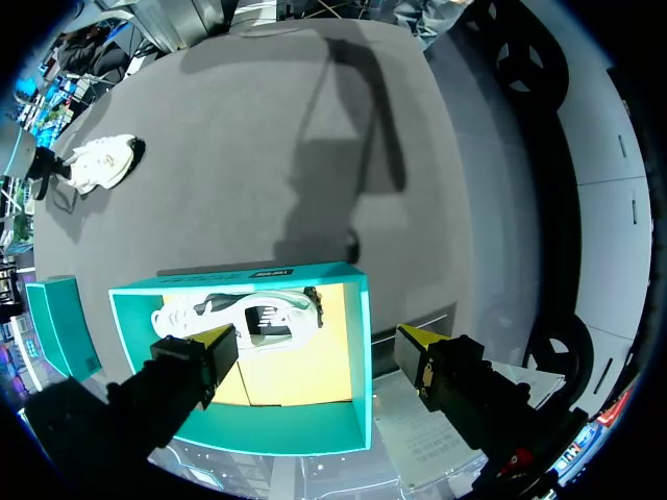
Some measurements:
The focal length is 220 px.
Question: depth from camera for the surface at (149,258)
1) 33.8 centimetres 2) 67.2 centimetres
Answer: 1)

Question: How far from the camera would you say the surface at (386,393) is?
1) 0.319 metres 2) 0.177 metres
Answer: 1)

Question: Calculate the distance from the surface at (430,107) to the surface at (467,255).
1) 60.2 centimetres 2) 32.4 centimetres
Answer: 2)

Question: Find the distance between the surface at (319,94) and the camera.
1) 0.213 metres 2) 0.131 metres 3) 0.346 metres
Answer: 3)

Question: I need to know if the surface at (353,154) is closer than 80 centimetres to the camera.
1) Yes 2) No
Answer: 1)

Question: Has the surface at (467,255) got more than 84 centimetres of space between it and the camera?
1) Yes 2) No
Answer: 2)

